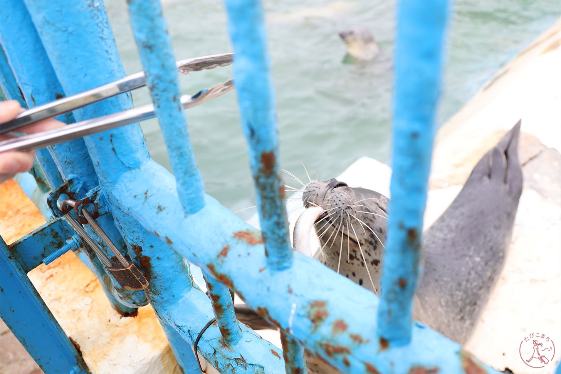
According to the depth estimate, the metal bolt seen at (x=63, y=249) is 645 mm from the camera.
